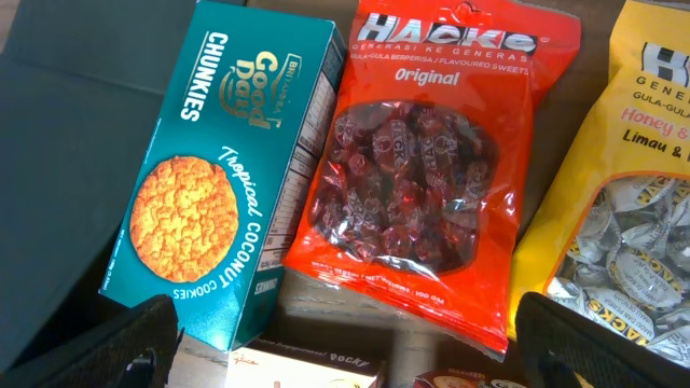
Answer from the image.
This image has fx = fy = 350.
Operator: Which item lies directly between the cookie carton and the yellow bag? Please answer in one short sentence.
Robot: The red bag of Hacks sweets lies between them.
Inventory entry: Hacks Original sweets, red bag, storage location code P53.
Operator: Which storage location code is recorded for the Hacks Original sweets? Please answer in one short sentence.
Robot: The recorded storage location code is P53.
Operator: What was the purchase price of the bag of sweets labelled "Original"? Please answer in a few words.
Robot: The photo cannot show that.
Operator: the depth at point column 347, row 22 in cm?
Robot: Roughly 20.4 centimeters
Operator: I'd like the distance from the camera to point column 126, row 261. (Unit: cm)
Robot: Roughly 17.5 centimeters
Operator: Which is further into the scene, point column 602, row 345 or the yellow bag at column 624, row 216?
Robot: The yellow bag at column 624, row 216
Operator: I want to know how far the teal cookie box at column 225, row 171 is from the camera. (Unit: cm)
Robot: Roughly 16.6 centimeters
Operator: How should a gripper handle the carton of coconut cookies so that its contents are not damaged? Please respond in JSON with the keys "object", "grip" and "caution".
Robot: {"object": "carton of coconut cookies", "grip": "hold gently by two opposite sides", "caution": "avoid squeezing hard, as the carton may be crushed and the cookies broken"}
